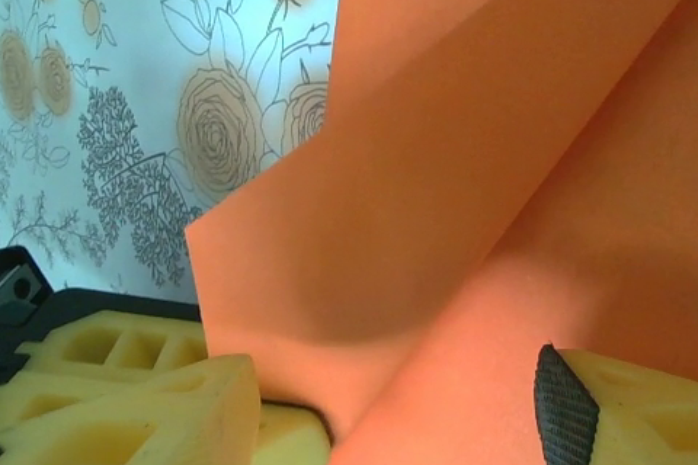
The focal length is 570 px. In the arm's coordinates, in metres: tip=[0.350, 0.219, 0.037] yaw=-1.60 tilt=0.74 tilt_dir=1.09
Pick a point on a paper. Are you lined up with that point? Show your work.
Paper: at (410, 183)
Spot straight below the gripper: (477, 327)
Gap right in the image ~ 0.004 m
Gap up in the image ~ 0.033 m
Image right, in the arm's axes = (cos(yaw), sin(yaw)) = (cos(-1.60), sin(-1.60)) = (-0.029, -1.000)
Image up, in the arm's axes = (-sin(yaw), cos(yaw)) = (1.000, -0.029)
Move = gap right * image right + gap up * image up = 0.004 * (-0.029, -1.000) + 0.033 * (1.000, -0.029) = (0.033, -0.005) m
New position = tip + move = (0.350, 0.219) + (0.033, -0.005) = (0.383, 0.214) m
Length of the move = sqrt(0.033**2 + (-0.005)**2) = 0.033 m
Lined up (within 0.02 m)? 0.033 >= 0.02, so no
